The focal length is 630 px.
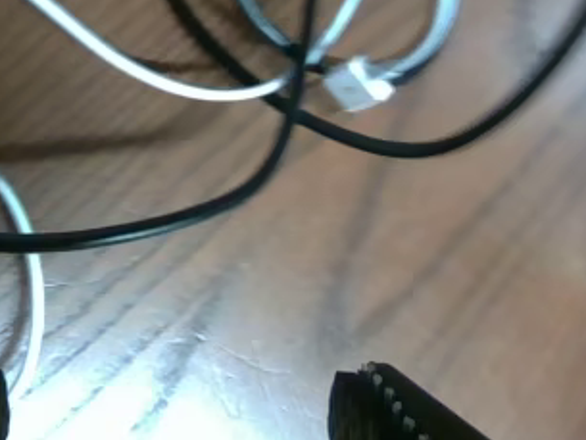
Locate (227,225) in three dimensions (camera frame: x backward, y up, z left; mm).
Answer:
(-191, -2, 20)

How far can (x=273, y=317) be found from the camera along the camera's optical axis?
20.3cm

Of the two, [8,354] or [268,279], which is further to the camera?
[268,279]

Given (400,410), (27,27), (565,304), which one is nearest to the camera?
(400,410)

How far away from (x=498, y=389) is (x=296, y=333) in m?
0.100

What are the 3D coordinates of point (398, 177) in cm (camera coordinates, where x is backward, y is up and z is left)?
(-23.0, 1.5, -3.6)

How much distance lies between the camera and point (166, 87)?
17.2 cm

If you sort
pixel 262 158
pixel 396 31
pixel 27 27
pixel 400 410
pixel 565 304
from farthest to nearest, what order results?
pixel 565 304, pixel 396 31, pixel 262 158, pixel 27 27, pixel 400 410

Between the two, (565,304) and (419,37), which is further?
(565,304)

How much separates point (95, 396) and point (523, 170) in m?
0.188

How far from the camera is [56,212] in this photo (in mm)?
160

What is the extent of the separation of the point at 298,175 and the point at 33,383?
0.102 m

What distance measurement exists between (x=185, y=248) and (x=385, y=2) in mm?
112

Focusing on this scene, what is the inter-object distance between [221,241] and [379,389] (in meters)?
0.102

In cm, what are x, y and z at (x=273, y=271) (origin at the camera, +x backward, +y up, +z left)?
(-20.2, -1.6, 0.7)

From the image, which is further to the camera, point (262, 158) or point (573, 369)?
point (573, 369)

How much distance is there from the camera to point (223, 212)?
19.0 cm

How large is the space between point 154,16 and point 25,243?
7.4 centimetres

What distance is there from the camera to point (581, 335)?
11.60 inches

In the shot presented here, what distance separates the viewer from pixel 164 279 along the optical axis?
0.180m

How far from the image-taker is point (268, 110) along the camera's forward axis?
197mm

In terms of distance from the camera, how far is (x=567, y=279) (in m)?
0.287

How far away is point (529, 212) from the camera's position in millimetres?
272
